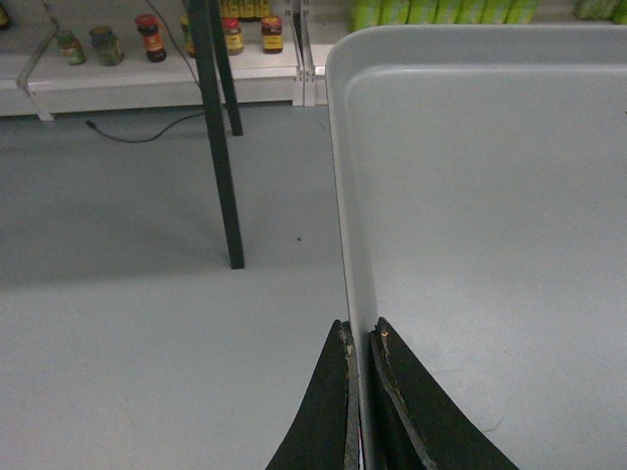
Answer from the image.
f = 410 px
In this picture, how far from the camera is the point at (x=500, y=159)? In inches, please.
5.8 in
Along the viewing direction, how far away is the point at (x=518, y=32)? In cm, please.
18.2 cm
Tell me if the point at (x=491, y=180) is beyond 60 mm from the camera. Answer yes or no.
Yes
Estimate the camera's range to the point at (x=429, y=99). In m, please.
0.165 m
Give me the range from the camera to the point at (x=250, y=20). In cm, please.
158.8 cm
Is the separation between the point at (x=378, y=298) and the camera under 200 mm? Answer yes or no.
Yes
